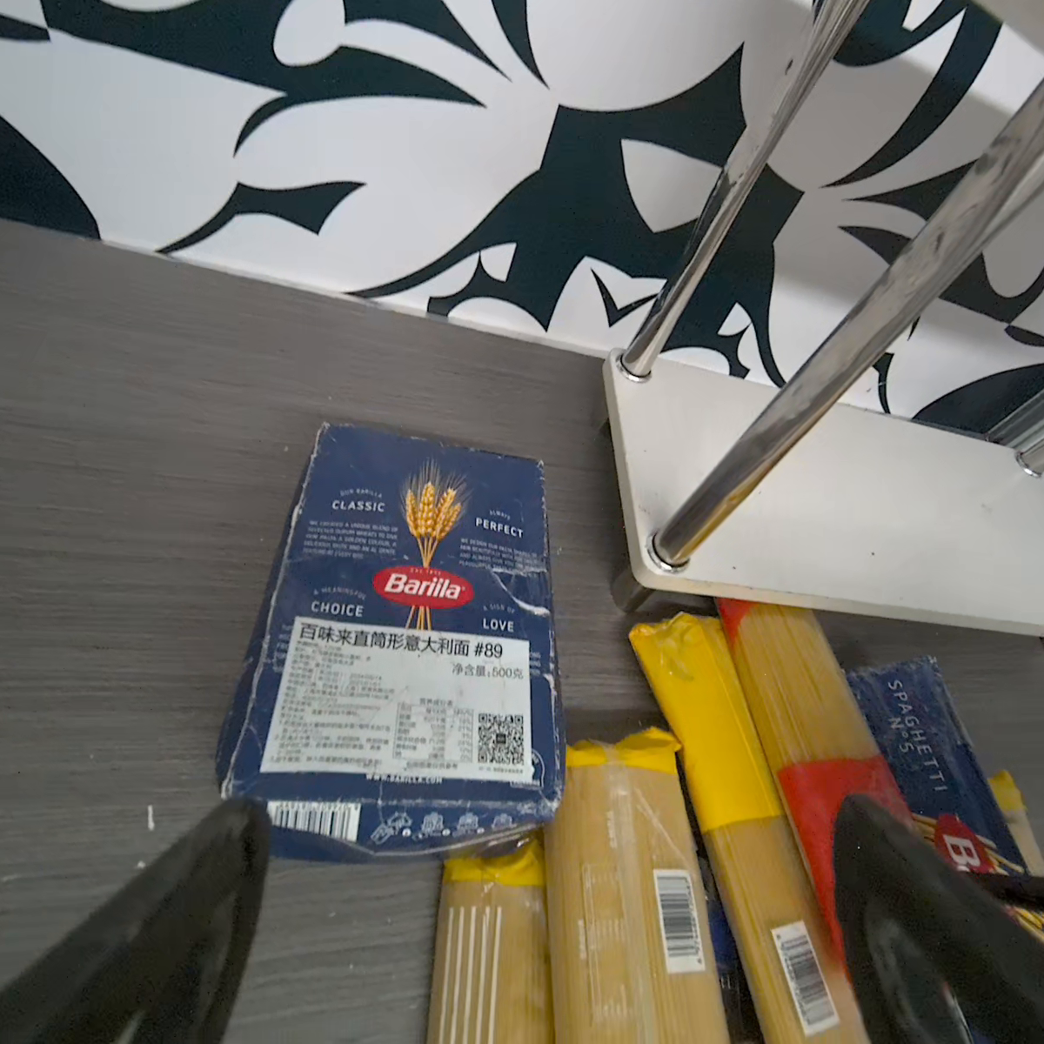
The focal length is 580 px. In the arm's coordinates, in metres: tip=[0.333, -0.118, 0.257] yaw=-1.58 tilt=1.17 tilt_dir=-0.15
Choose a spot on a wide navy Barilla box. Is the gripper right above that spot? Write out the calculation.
Wide navy Barilla box: pixel (409, 616)
Where the gripper would land: (367, 946)
Error right in the picture ≈ -0.008 m (measured parallel to the ground, though from here the point appears right of the landing spot)
Error up in the picture ≈ 0.122 m
Picture right, in the arm's axes = (cos(yaw), sin(yaw)) = (cos(-1.58), sin(-1.58)) = (-0.009, -1.000)
Picture up, in the arm's axes = (-sin(yaw), cos(yaw)) = (1.000, -0.009)
Move = error right × picture right + error up × picture up = -0.008 × (-0.009, -1.000) + 0.122 × (1.000, -0.009) = (0.122, 0.007) m
Goal = tip + move = (0.333, -0.118) + (0.122, 0.007) = (0.455, -0.111) m
Distance to move = √(0.122² + 0.007²) = 0.122 m
Lined up (within 0.02 m)? 0.122 ≥ 0.02, so no
